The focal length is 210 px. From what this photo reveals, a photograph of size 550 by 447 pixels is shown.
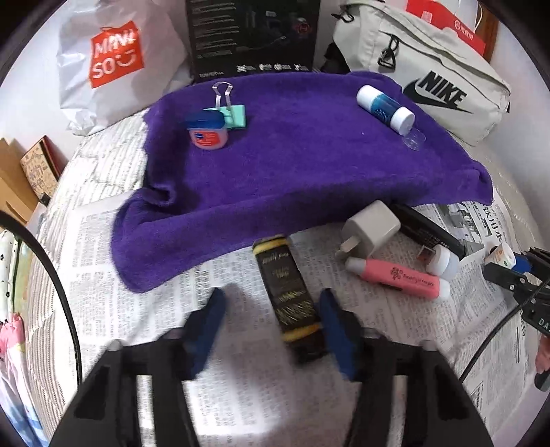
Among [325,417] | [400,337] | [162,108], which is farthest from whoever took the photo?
[162,108]

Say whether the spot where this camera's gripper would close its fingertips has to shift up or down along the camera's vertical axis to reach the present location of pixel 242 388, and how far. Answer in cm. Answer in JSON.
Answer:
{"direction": "down", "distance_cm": 4.9}

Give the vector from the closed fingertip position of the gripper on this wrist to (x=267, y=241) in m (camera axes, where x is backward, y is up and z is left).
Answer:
(-0.001, 0.033, 0.002)

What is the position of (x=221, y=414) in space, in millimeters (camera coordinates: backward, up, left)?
(-87, -99, 28)

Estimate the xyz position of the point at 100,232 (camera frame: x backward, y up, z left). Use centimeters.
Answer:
(-14.0, 0.5, 15.0)

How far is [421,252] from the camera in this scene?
5.02 inches

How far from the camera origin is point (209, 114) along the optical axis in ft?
0.511

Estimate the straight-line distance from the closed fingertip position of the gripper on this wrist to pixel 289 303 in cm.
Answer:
2.0

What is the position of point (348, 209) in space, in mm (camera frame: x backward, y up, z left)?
(-129, 19, -49)

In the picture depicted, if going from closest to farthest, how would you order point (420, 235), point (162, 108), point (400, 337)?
point (400, 337) < point (420, 235) < point (162, 108)

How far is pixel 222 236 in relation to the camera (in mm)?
119

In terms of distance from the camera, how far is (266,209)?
0.364 feet

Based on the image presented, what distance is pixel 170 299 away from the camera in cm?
12.2

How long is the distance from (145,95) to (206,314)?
328 millimetres

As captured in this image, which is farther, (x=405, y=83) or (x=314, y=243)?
(x=405, y=83)

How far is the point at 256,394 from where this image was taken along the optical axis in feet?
0.309

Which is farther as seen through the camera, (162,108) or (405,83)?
(405,83)

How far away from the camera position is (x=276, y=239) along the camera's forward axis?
0.132m

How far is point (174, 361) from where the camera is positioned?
61mm

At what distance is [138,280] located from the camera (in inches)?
4.49

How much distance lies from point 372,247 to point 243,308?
0.280 ft

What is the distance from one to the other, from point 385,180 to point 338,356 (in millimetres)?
111

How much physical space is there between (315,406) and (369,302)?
0.240 ft

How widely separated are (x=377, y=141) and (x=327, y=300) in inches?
7.36

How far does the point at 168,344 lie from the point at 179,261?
0.062 m

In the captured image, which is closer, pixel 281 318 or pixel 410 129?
pixel 281 318

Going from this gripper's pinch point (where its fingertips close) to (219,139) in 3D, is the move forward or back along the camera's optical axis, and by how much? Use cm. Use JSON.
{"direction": "forward", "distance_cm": 4.0}
